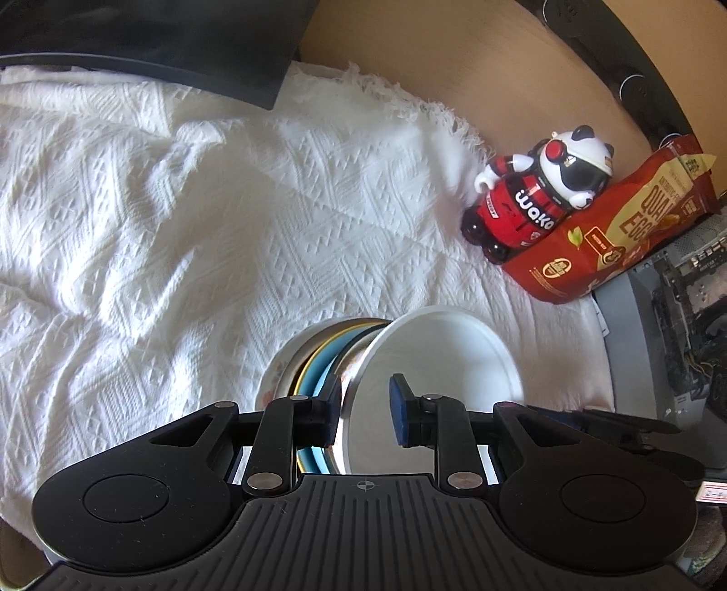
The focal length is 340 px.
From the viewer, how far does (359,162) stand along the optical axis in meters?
0.39

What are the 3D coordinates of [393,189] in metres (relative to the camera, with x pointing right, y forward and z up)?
(0.034, 0.415, 0.136)

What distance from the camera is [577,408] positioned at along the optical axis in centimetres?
45.7

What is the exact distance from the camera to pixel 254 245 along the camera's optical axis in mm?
324

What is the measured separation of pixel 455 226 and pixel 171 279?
0.39 meters

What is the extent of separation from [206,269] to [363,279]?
0.17 meters

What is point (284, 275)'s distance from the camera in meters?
0.33

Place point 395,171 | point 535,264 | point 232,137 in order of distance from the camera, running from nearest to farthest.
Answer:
point 232,137 < point 395,171 < point 535,264

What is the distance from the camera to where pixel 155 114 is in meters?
0.26

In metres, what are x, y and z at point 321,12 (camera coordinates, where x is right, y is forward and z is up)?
(-0.055, 0.305, 0.349)

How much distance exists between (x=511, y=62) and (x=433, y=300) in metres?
0.33

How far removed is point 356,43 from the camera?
1.118 feet

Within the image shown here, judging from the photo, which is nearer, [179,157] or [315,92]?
[179,157]

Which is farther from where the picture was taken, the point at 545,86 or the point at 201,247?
the point at 545,86

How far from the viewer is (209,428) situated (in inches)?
2.99

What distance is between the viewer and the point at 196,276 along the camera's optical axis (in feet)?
0.88

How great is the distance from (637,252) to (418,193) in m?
0.38

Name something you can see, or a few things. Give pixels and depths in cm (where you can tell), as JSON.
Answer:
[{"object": "white plastic bowl", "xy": [447, 353]}, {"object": "grey computer case", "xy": [673, 327]}, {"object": "red snack pouch", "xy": [627, 227], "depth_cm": 33.9}]
